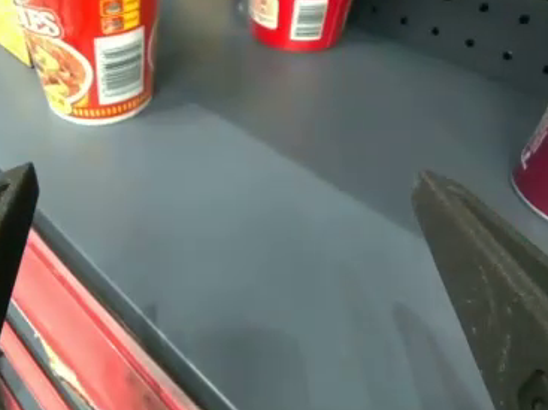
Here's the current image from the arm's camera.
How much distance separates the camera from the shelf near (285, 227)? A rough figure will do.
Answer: ~0.21m
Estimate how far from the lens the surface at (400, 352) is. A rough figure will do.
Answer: ~0.18m
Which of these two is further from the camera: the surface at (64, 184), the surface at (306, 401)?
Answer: the surface at (64, 184)
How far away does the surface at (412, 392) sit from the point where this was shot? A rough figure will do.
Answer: ~0.17m
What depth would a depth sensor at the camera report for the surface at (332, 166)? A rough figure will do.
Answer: ~0.24m
